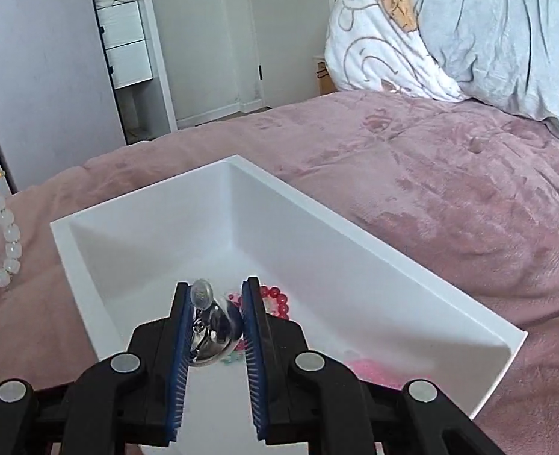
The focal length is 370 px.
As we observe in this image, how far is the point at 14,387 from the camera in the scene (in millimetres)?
60

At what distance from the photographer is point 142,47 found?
1.50 m

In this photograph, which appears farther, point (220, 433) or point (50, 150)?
point (50, 150)

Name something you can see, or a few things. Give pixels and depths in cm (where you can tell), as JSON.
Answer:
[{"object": "clear stone", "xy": [210, 326]}, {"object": "tray", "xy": [400, 260], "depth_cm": 22.3}]

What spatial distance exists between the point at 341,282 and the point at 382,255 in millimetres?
48

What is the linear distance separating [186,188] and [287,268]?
0.11m

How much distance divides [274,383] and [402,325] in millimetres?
173

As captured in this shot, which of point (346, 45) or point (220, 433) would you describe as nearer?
point (220, 433)

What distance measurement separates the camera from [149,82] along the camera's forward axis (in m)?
1.65

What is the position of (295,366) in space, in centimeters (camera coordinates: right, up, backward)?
(0.5, -3.2, -8.2)

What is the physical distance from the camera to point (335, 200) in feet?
1.48

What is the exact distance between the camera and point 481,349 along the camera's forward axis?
179 mm

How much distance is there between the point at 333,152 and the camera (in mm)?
542

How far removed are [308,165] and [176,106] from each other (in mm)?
2002

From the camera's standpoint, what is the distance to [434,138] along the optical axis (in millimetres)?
587

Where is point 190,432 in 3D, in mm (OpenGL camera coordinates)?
(-57, -146, -227)

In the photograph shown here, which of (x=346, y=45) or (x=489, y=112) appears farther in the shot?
(x=346, y=45)

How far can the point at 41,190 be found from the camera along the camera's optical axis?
0.45m
